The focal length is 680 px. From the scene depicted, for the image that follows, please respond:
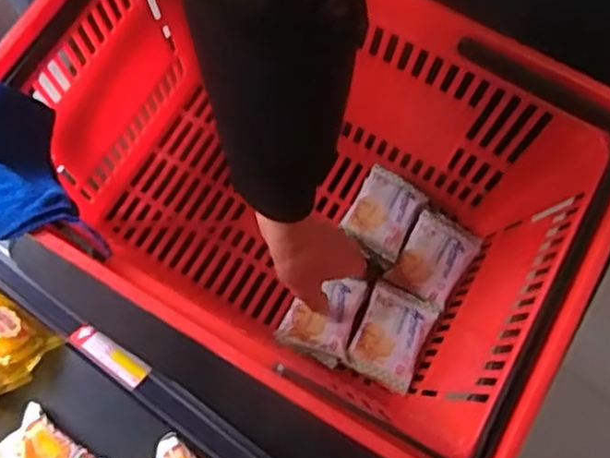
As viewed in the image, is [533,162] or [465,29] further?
[533,162]

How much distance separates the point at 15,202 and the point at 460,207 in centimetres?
45.0

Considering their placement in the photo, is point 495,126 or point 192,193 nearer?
point 495,126

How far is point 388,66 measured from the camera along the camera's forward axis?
2.001 ft

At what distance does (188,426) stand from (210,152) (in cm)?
29.7

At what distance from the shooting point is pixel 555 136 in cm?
57.0

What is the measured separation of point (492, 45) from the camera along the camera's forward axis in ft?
1.77

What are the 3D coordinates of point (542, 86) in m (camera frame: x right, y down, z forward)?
(0.188, -0.113, 0.540)

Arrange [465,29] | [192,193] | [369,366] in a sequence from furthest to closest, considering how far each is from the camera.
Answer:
[192,193]
[369,366]
[465,29]

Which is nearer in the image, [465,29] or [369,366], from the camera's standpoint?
[465,29]

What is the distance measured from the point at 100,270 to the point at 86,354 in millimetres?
297

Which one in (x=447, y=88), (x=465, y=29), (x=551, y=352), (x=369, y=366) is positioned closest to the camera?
(x=551, y=352)

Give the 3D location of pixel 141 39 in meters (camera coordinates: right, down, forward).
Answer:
(-0.164, -0.190, 0.662)

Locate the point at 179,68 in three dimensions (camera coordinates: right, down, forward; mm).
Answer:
(-139, -178, 737)

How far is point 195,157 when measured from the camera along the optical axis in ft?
2.46

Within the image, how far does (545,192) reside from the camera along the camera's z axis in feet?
2.08

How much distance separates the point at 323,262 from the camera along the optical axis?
573 millimetres

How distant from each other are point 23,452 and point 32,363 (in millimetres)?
90

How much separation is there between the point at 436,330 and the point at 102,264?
1.144ft

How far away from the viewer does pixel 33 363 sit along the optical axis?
71.8 cm

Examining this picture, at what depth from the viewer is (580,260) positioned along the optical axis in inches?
19.48

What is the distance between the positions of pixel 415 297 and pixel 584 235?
0.680 feet

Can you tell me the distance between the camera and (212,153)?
753mm
